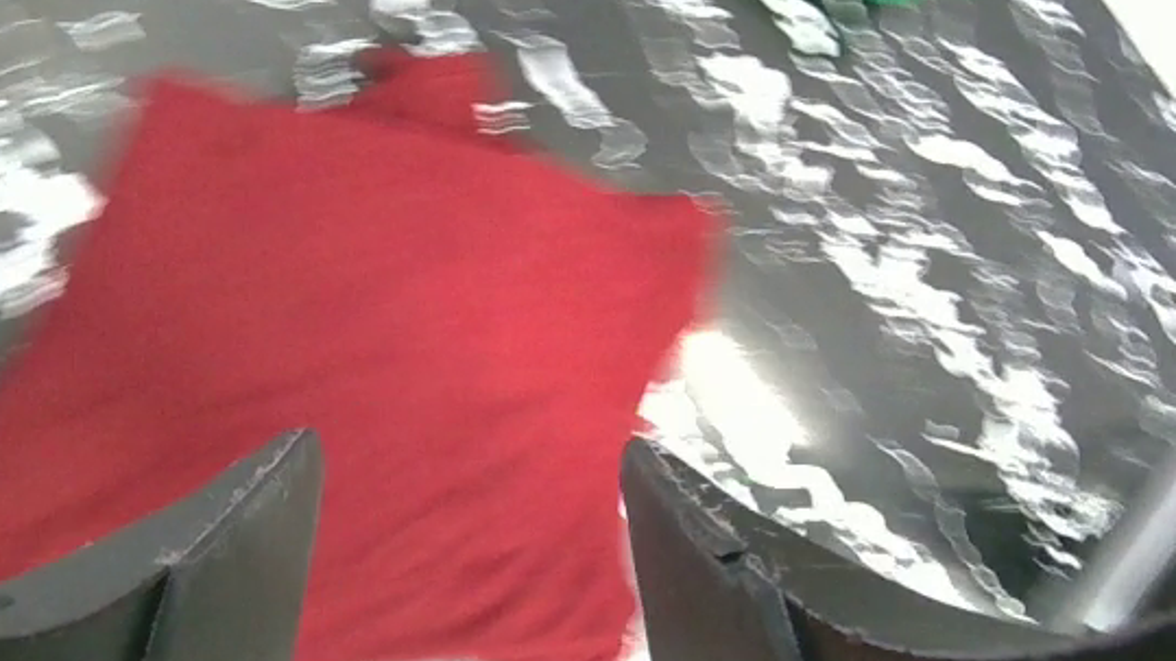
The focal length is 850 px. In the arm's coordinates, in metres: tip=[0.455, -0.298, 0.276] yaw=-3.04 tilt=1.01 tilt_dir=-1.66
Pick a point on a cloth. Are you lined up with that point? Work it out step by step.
Cloth: pixel (363, 271)
Going straight down, the gripper lands at: (317, 446)
Error right in the picture ~ 0.016 m
Error up in the picture ~ 0.079 m
Picture right, in the arm's axes = (cos(yaw), sin(yaw)) = (cos(-3.04), sin(-3.04)) = (-0.995, -0.101)
Picture up, in the arm's axes = (-sin(yaw), cos(yaw)) = (0.101, -0.995)
Move = error right * picture right + error up * picture up = 0.016 * (-0.995, -0.101) + 0.079 * (0.101, -0.995) = (-0.008, -0.080) m
Target = tip + move = (0.455, -0.298) + (-0.008, -0.080) = (0.447, -0.378) m
Length of the move = sqrt((-0.008)**2 + (-0.080)**2) = 0.080 m
Lined up (within 0.02 m)? 0.080 >= 0.02, so no
